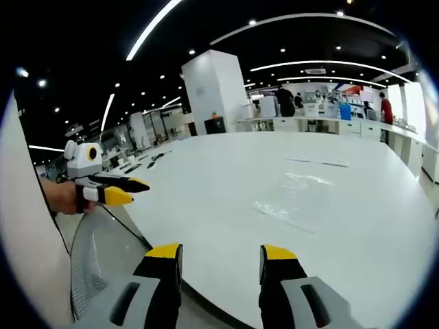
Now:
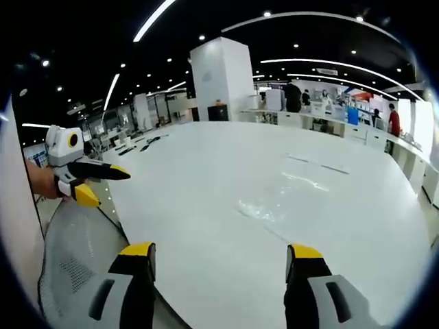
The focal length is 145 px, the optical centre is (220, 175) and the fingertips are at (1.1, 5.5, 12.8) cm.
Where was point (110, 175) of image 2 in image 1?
[130, 187]
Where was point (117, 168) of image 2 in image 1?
[136, 180]
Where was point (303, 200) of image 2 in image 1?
[310, 195]
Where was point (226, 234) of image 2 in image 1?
[250, 231]
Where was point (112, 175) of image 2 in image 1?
[132, 187]
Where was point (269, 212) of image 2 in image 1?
[283, 208]
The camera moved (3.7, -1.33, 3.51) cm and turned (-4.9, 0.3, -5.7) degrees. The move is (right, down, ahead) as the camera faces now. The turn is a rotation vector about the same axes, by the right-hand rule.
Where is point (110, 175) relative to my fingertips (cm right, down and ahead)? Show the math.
In image 1: (130, 187)
Lens distortion: too large to triangulate
Estimated depth ≈ 22.8 cm
Right of the camera ≈ -21.6 cm
Down from the camera ≈ -0.2 cm
From the fingertips = (right, down, depth) - fingertips = (-21.6, -0.2, 22.8) - (1.1, 5.5, 12.8) = (-22.7, -5.7, 10.0) cm
Would the fingertips close on that exact spot? no
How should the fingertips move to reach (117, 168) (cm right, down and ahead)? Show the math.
In image 1: (136, 180)
Lens distortion: too large to triangulate
Estimated depth ≈ 23.5 cm
Right of the camera ≈ -20.2 cm
Down from the camera ≈ -1.5 cm
From the fingertips = (right, down, depth) - fingertips = (-20.2, -1.5, 23.5) - (1.1, 5.5, 12.8) = (-21.3, -7.0, 10.7) cm
Would the fingertips close on that exact spot? no
